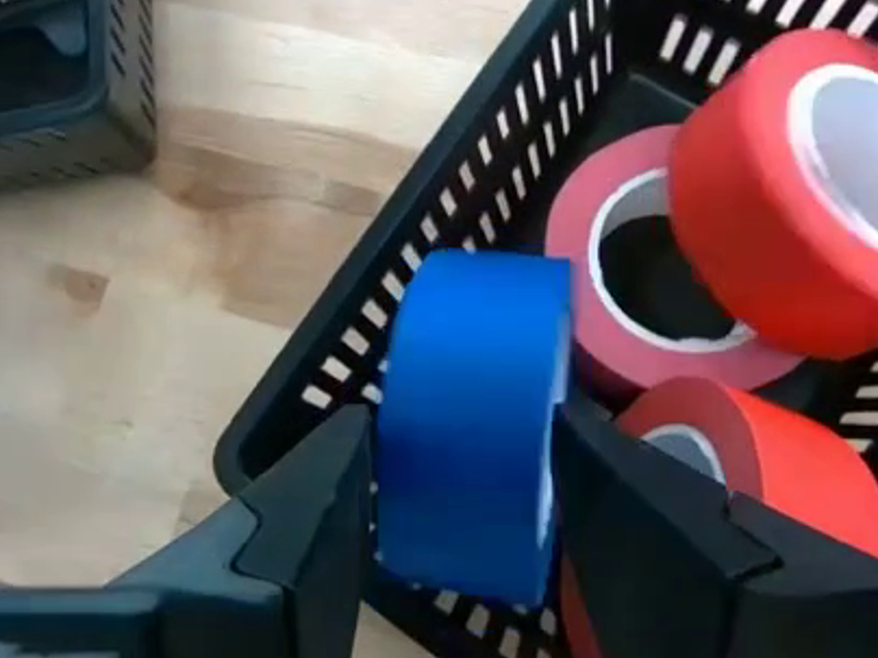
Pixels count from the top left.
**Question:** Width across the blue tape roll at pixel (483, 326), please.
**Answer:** 2.4cm

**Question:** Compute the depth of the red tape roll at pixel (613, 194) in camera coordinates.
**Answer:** 15.8cm

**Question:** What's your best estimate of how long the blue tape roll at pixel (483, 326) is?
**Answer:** 5.3cm

